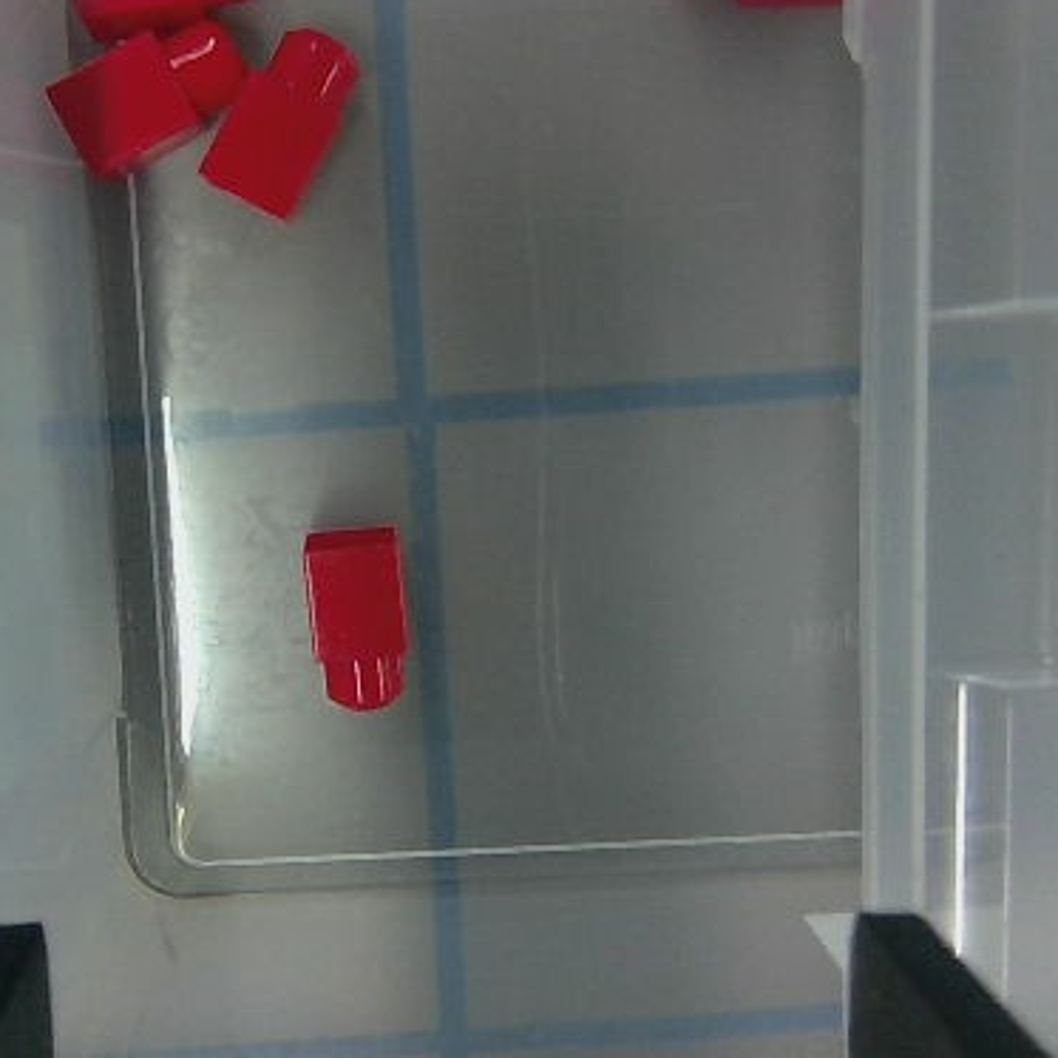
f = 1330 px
Prompt: For a 6 cm opening, is the red block at [270, 143] narrow enough?
[1] No [2] Yes
Response: 2

Prompt: What is the real-world size of the red block at [270, 143] at its longest?
[1] 10.0 cm [2] 5.4 cm
Response: 2

Prompt: What's the distance from my viewpoint to the red block at [270, 143]?
[1] 40.6 cm [2] 21.7 cm [3] 75.7 cm
Response: 1

